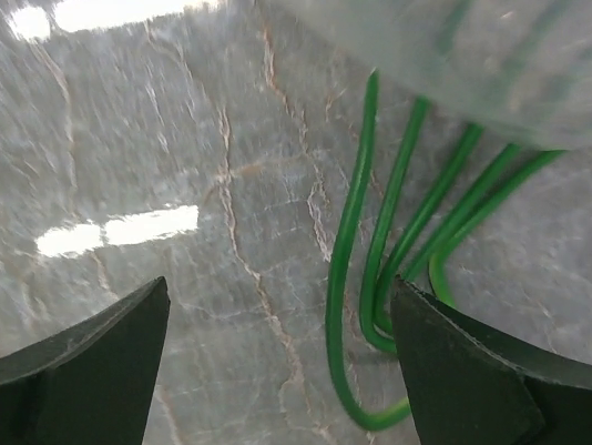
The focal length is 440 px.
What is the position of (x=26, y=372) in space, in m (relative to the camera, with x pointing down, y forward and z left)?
(0.027, 0.076, 0.049)

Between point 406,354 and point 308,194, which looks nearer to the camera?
point 406,354

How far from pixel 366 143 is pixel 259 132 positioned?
0.161 feet

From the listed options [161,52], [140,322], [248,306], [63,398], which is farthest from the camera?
[248,306]

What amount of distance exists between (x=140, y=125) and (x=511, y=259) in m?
0.19

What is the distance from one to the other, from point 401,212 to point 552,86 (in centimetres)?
8.8

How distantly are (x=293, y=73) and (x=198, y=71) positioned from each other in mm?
42

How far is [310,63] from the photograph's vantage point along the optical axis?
194mm

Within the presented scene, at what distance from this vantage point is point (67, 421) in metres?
0.08

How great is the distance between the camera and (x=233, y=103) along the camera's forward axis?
19.6 cm

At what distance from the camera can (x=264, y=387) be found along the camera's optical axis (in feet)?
0.72

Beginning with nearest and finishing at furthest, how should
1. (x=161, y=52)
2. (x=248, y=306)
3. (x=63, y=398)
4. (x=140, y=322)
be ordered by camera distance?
(x=63, y=398) → (x=140, y=322) → (x=161, y=52) → (x=248, y=306)

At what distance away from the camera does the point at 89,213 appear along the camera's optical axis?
0.20 metres

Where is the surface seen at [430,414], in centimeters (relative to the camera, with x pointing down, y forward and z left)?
(4.9, 11.1, -3.5)

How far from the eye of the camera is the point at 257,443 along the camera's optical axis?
0.743 feet

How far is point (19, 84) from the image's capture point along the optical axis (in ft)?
0.62

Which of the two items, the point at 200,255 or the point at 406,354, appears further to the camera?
the point at 200,255

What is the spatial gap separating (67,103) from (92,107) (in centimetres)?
1.1

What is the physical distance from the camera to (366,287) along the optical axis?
0.21m

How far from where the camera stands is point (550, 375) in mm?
73

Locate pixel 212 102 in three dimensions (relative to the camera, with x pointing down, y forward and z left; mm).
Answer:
(-54, 195, 38)

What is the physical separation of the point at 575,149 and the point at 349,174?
107 mm
